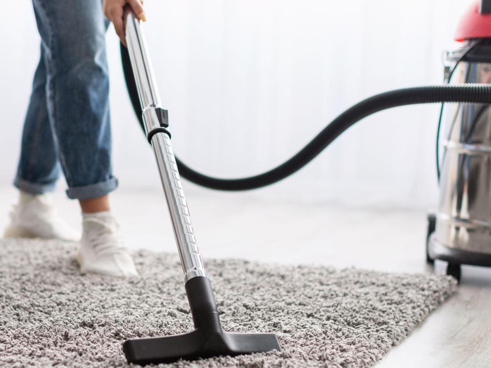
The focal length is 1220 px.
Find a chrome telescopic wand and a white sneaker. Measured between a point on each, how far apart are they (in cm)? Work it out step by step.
Chrome telescopic wand: at (164, 150), depth ≈ 215.9 cm
White sneaker: at (38, 220), depth ≈ 306.7 cm
Offset across the image ≈ 37.2 cm
Depth offset = 306.7 - 215.9 = 90.8 cm
Straight-line distance = sqrt(offset across the image^2 + depth offset^2) = sqrt(37.2^2 + 90.8^2) = 98.1 cm
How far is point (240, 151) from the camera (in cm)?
412.5
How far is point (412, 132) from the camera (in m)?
3.87
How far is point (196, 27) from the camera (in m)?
4.10
